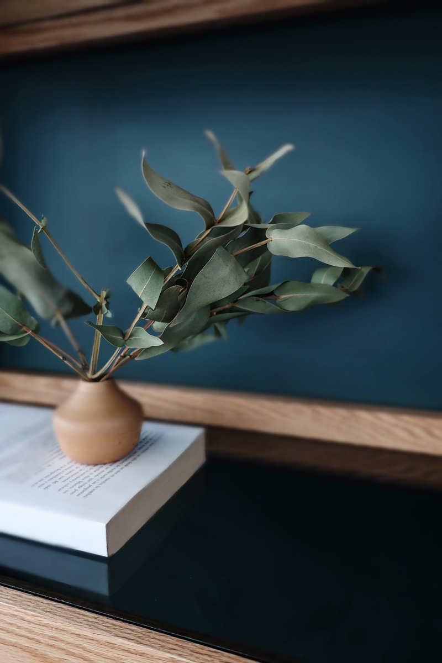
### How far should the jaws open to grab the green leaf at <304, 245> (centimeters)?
Roughly 2.5 centimeters.

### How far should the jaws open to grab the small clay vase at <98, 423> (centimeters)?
Roughly 8.0 centimeters.

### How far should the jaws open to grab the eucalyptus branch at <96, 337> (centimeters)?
Roughly 0.6 centimeters.

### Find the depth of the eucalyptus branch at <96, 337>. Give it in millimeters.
It's roughly 623 millimeters from the lens.

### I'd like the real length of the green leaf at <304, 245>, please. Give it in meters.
Approximately 0.075 meters.

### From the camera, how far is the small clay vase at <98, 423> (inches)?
The depth is 24.1 inches.

